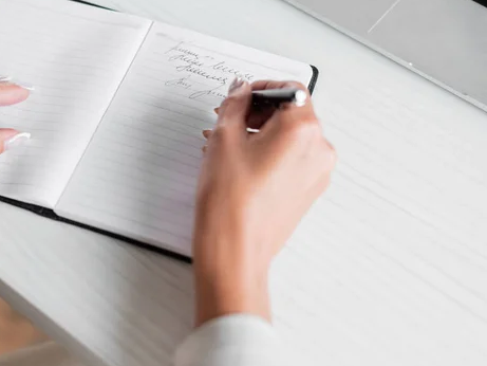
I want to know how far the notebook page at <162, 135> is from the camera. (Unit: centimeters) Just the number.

82.7

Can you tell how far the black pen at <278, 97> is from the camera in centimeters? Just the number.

77.6

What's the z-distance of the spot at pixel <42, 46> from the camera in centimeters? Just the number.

87.3

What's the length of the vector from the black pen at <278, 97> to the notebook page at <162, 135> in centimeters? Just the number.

10.8

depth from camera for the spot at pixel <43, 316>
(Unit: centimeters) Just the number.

75.8

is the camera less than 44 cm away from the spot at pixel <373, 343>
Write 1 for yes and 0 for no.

0

